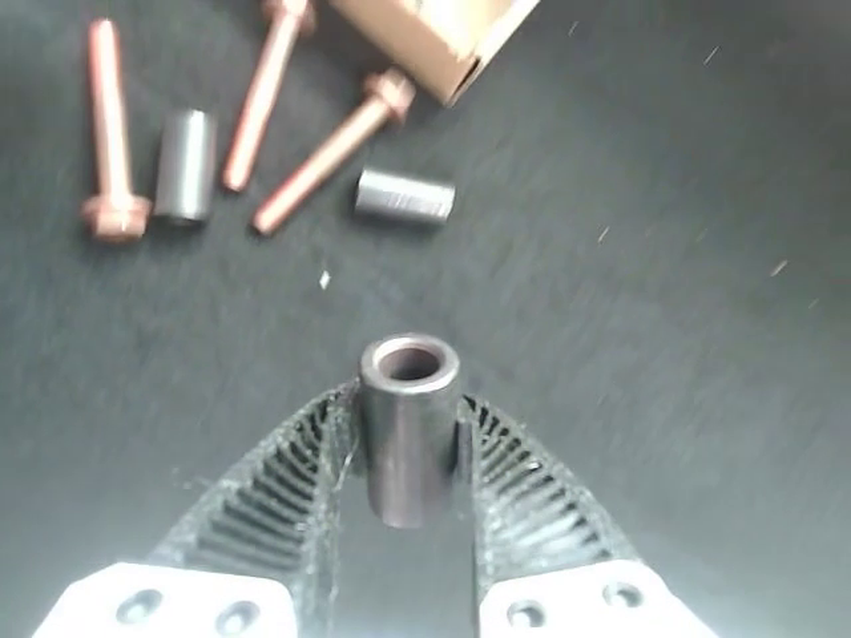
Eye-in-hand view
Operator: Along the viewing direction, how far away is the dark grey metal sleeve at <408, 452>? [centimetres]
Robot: Maybe 11.6 cm.
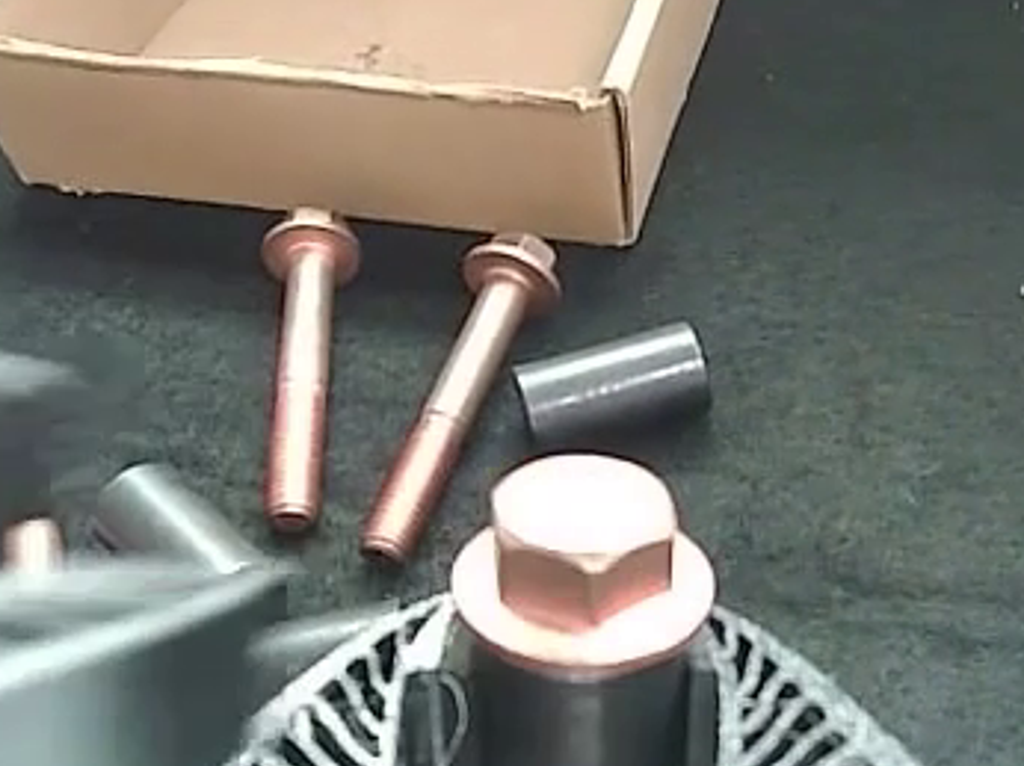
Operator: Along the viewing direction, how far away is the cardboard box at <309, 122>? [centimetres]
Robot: Maybe 28.6 cm.
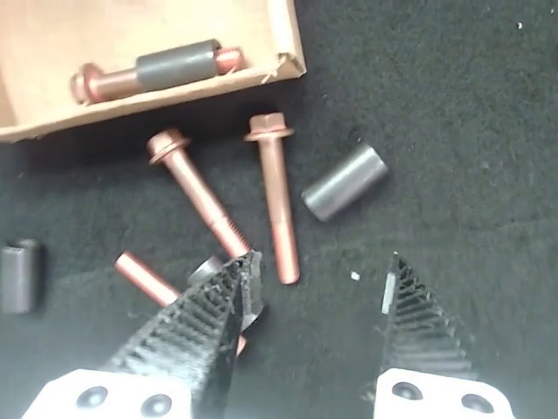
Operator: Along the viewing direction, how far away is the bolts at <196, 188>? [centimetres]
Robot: Maybe 17.4 cm.
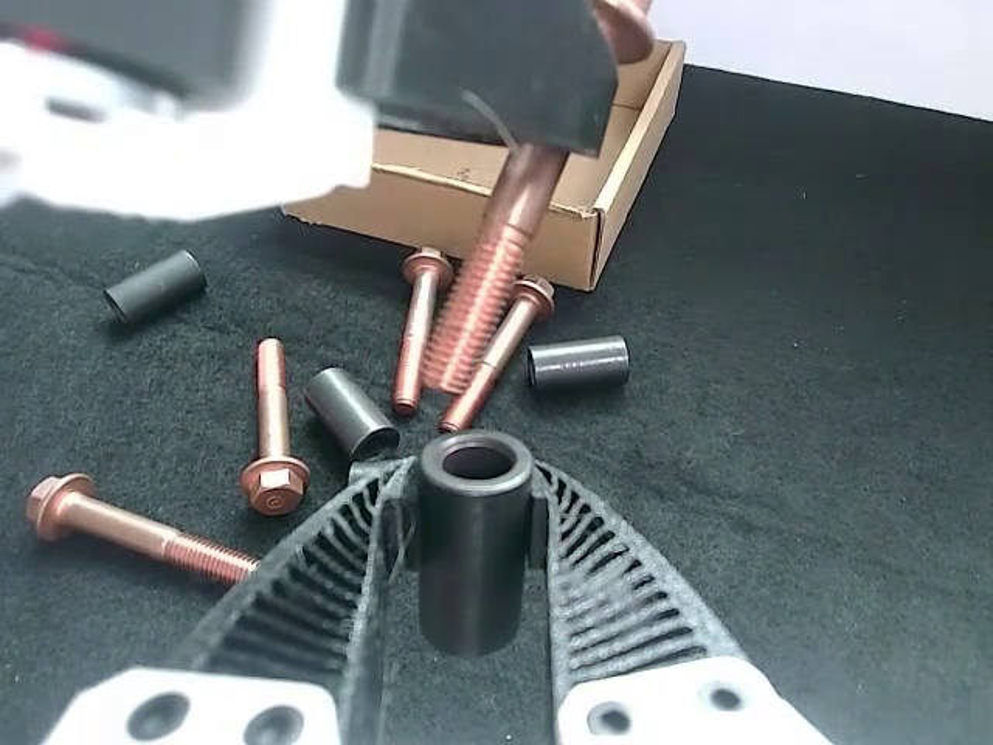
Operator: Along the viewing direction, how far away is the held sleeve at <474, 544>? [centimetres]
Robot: Maybe 11.5 cm.
